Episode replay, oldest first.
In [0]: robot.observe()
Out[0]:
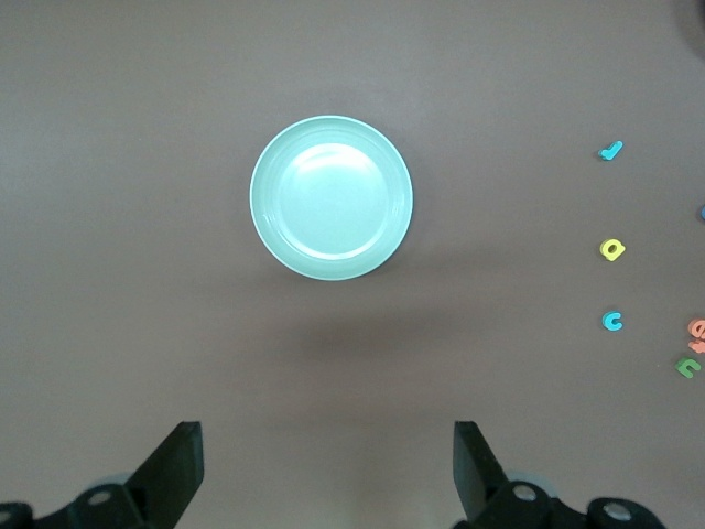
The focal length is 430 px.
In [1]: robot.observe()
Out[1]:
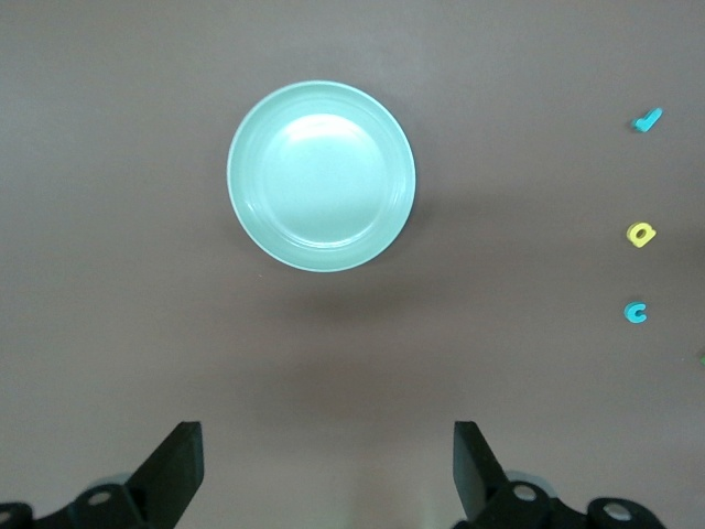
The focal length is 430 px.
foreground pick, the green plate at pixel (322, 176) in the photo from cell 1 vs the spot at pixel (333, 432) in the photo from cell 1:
the green plate at pixel (322, 176) in the photo from cell 1
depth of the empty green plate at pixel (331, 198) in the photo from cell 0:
53.4 cm
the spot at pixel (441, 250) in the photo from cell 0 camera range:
55.0 cm
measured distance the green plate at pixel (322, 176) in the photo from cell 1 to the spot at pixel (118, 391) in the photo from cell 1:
39.2 cm
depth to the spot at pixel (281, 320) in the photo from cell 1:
52.3 cm
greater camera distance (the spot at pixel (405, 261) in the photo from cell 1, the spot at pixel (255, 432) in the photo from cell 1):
the spot at pixel (255, 432) in the photo from cell 1
